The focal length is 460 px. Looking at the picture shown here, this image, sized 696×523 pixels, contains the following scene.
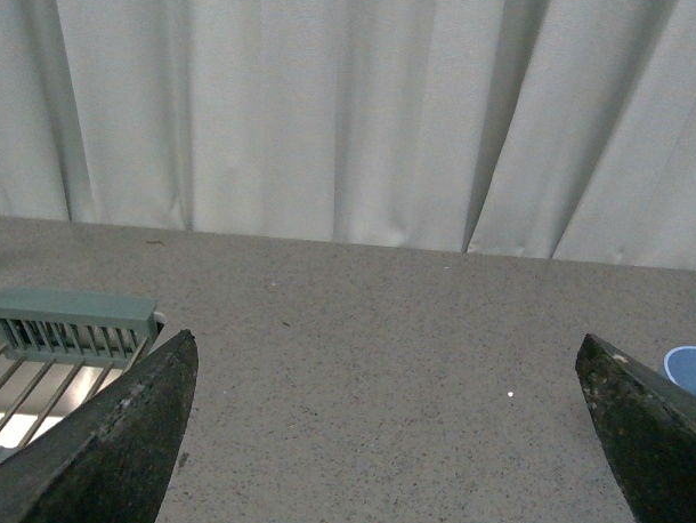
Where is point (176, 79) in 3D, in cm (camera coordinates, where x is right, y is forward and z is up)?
(-21.6, 56.8, 22.9)

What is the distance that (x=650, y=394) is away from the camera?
3.08 inches

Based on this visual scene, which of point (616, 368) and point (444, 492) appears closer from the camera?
point (616, 368)

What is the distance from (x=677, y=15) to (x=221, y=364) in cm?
59.6

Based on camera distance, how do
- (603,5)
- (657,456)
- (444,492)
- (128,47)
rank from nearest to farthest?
(657,456) < (444,492) < (603,5) < (128,47)

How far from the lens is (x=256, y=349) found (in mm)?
476

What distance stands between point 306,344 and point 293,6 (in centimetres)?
37.1

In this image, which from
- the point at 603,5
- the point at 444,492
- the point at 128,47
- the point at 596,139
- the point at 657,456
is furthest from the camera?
the point at 596,139

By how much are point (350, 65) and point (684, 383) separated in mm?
459

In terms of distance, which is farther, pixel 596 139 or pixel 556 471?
pixel 596 139

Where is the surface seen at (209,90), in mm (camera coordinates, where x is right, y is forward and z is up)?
(-171, 559, 211)

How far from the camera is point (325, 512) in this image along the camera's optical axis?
1.120 ft

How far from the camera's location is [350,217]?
651 mm

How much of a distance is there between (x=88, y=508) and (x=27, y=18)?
678mm

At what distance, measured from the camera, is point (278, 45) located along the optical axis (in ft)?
1.714

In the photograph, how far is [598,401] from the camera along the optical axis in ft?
0.301

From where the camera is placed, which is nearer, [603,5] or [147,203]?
[603,5]

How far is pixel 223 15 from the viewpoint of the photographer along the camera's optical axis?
51.3cm

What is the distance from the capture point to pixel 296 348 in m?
0.481

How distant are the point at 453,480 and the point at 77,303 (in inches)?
16.98

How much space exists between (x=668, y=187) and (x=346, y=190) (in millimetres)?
427

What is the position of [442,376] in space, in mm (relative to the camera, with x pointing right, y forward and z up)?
(96, 465, -117)

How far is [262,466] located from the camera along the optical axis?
36.8cm
